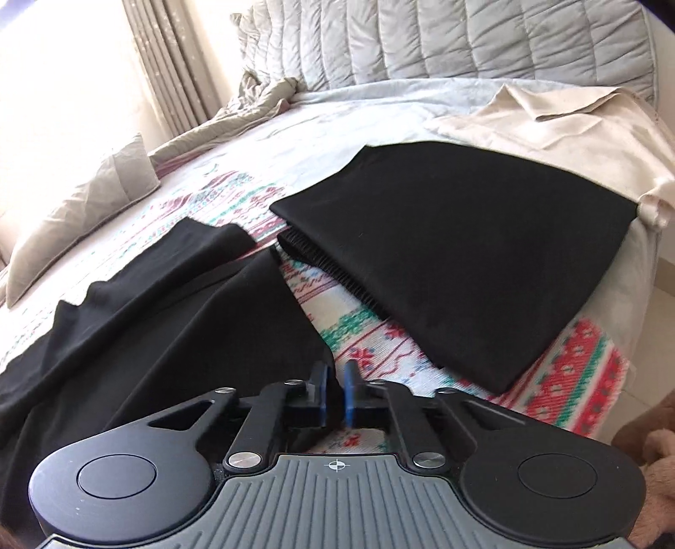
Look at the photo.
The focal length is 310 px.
### Give me the difference in range between pixel <377, 119> and pixel <161, 437>, the first being farther.
20.4 in

### Check whether the camera can see a patterned bedspread. Write 1 for yes and 0 for no.
1

### Does this frame include the folded black garment? Write 1 for yes and 0 for no.
1

